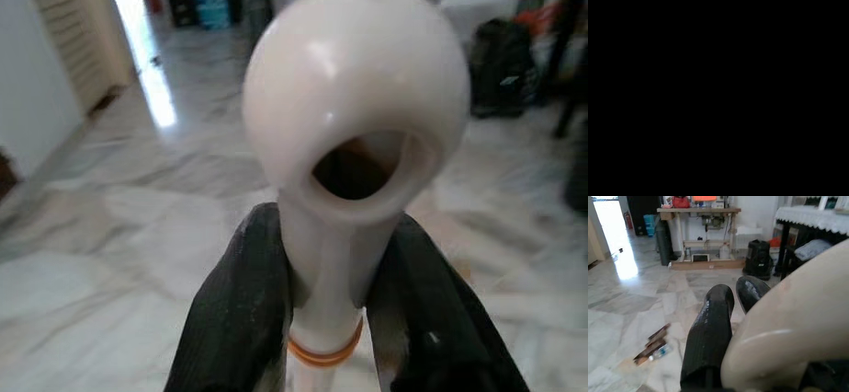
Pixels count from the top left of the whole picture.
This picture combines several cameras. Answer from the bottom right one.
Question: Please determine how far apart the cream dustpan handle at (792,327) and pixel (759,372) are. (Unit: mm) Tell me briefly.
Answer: Approximately 24 millimeters.

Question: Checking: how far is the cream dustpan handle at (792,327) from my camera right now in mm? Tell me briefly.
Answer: Roughly 60 millimeters from the viewpoint.

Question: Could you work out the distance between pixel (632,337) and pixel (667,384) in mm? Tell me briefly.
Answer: About 463 millimeters apart.

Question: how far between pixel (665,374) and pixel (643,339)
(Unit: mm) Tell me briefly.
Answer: Looks like 334 millimeters.

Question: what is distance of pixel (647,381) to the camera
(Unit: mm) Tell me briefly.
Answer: Somewhere near 876 millimeters.

